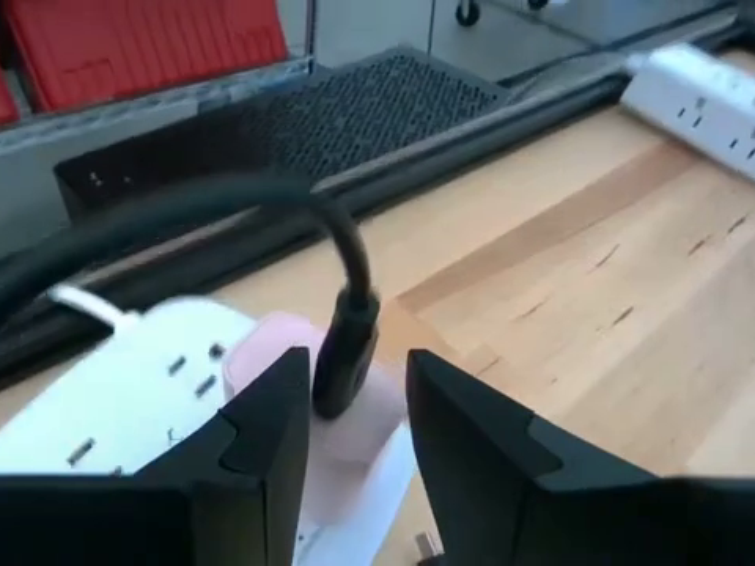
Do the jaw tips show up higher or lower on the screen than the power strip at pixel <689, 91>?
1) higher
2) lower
2
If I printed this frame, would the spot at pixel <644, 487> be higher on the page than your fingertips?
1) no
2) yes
1
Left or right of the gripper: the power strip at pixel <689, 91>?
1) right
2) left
1
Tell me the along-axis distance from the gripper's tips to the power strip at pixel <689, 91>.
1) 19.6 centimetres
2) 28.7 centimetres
2
